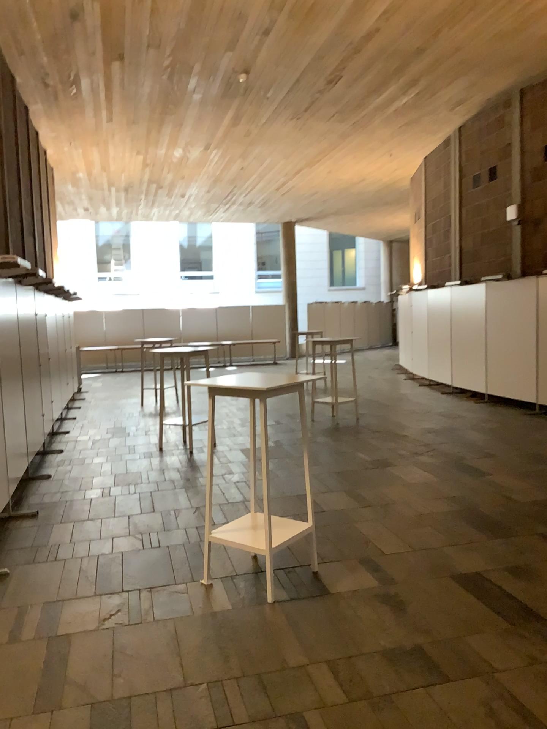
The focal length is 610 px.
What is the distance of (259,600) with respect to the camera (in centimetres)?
324

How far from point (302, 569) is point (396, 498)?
1.45m

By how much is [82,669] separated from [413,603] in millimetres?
1647

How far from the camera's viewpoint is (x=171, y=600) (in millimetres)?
3287

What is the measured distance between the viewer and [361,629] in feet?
9.63

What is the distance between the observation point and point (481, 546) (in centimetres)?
386

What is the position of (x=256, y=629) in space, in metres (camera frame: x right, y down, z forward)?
(-0.08, 1.33, 2.96)

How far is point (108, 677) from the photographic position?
2617 millimetres

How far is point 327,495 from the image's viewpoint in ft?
16.3

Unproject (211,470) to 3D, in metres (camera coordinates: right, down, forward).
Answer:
(-0.36, 0.67, 3.56)

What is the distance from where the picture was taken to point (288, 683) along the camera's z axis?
2.54m

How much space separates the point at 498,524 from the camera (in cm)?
421

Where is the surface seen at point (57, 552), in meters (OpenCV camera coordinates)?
(-1.42, 1.29, 4.00)

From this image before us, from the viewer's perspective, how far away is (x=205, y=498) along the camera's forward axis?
3.48 meters
